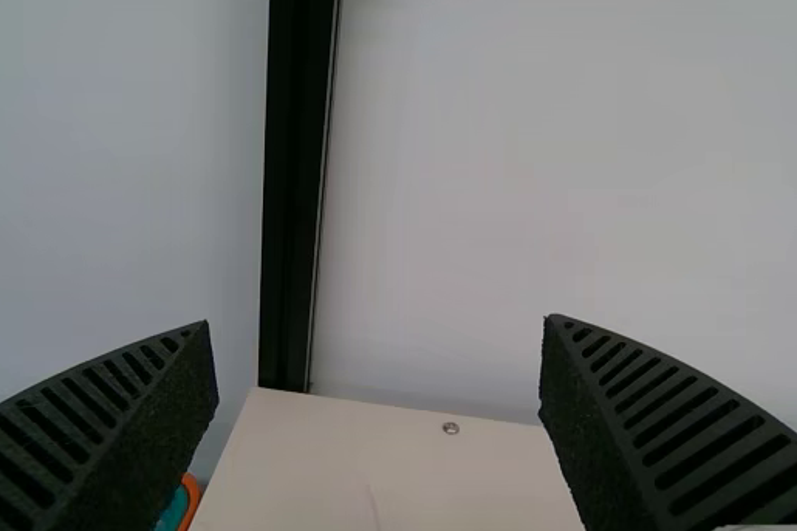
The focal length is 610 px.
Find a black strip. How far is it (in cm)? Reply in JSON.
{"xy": [304, 11], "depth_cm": 38.0}
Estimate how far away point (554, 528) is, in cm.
42.7
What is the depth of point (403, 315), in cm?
52.6
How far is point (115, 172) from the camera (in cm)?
46.8
